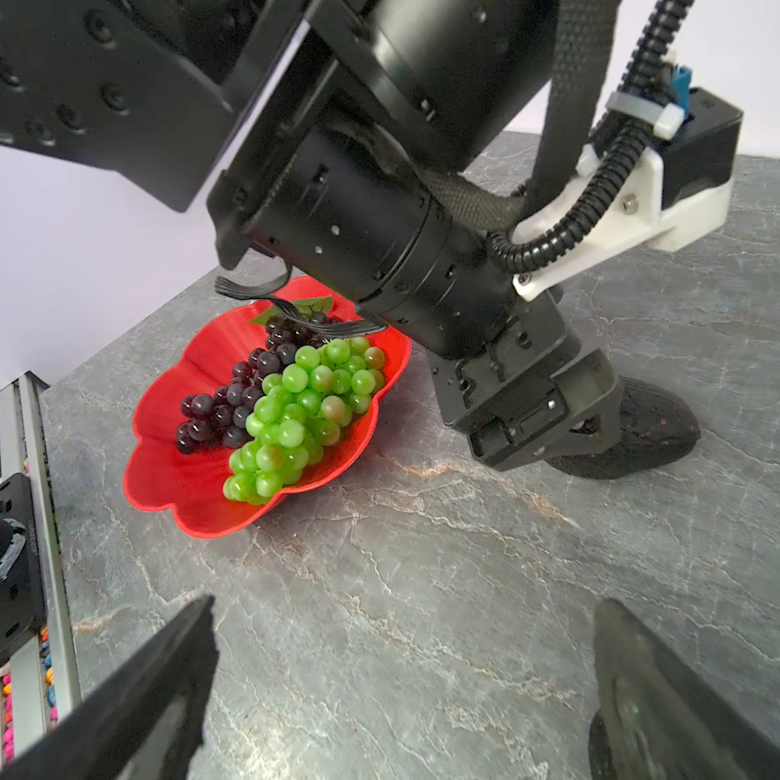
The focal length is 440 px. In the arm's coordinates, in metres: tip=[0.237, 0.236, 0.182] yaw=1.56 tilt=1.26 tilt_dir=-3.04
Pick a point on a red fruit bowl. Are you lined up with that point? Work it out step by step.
Red fruit bowl: at (171, 480)
Going straight down, the gripper lands at: (505, 738)
Gap right in the image ≈ -0.232 m
Gap up in the image ≈ 0.158 m
Image right, in the arm's axes = (cos(yaw), sin(yaw)) = (cos(1.56), sin(1.56)) = (0.011, 1.000)
Image up, in the arm's axes = (-sin(yaw), cos(yaw)) = (-1.000, 0.011)
Move = gap right × image right + gap up × image up = -0.232 × (0.011, 1.000) + 0.158 × (-1.000, 0.011) = (-0.161, -0.230) m
Goal = tip + move = (0.237, 0.236) + (-0.161, -0.230) = (0.076, 0.006) m
Distance to move = √((-0.161)² + (-0.230)²) = 0.281 m
Lined up (within 0.02 m)? 0.281 ≥ 0.02, so no
